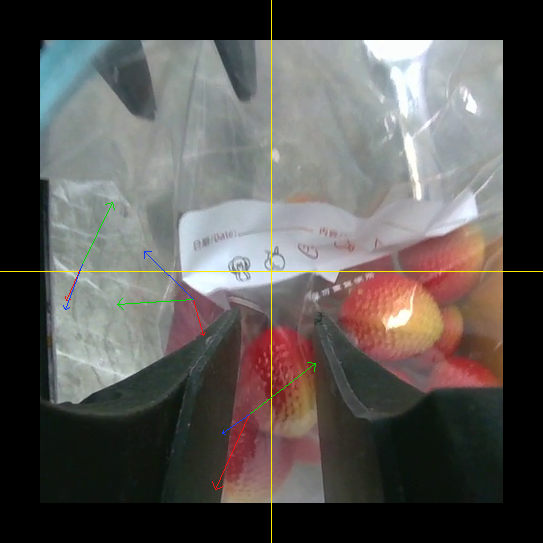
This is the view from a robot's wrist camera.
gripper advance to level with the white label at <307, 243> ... 0.034 m
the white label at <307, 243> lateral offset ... Right 0.012 m
